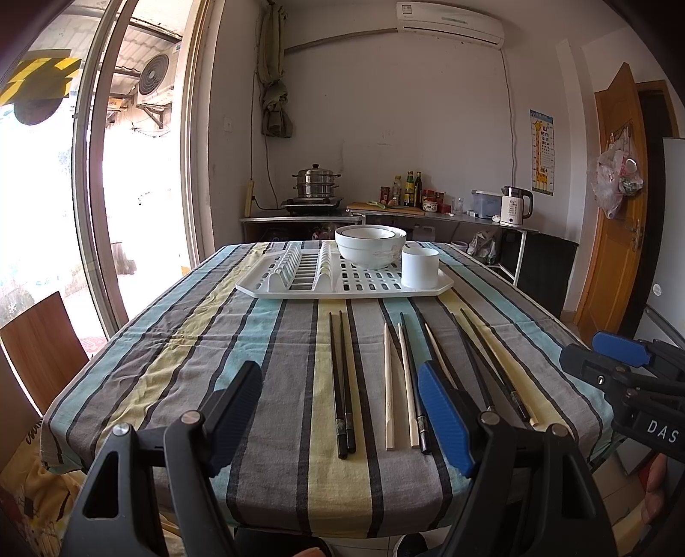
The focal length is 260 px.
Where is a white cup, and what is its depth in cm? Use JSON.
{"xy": [419, 262], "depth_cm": 42.0}
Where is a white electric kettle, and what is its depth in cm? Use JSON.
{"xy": [512, 215], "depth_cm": 123.4}
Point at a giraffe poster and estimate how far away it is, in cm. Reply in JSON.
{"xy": [540, 145], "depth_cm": 132.8}
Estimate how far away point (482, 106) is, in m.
1.335
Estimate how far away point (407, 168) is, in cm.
164.1
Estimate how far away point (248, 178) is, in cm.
146.2
